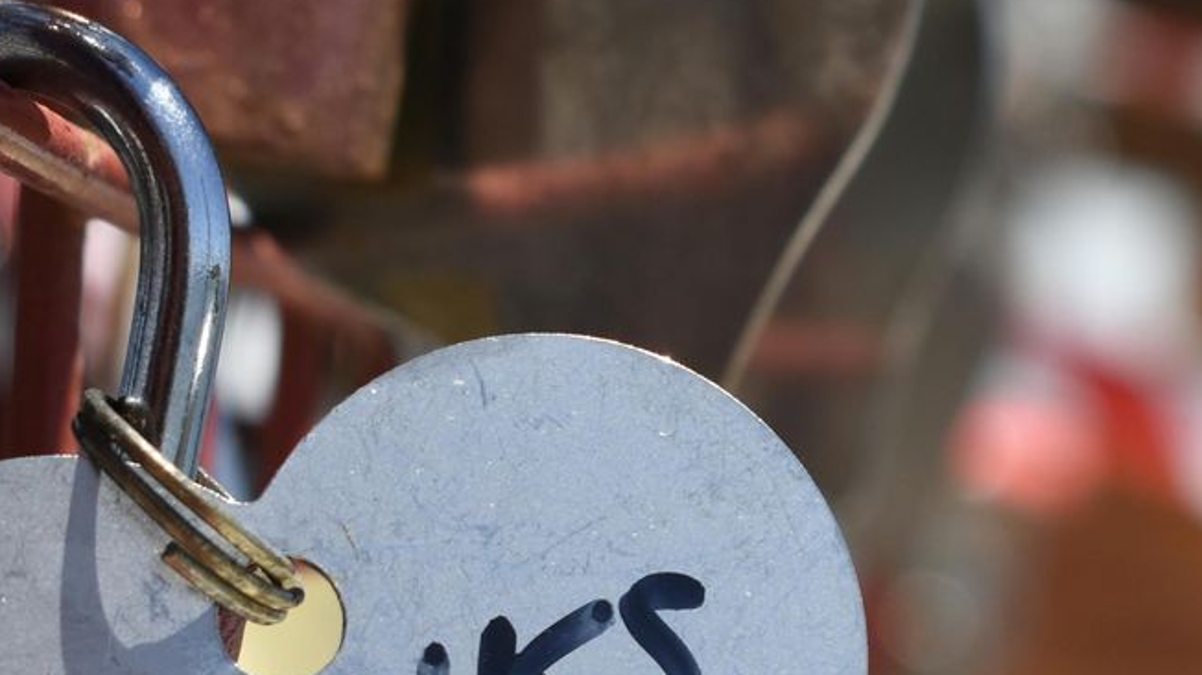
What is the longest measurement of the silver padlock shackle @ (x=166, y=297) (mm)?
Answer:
44
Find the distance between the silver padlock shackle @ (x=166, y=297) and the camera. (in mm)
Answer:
291
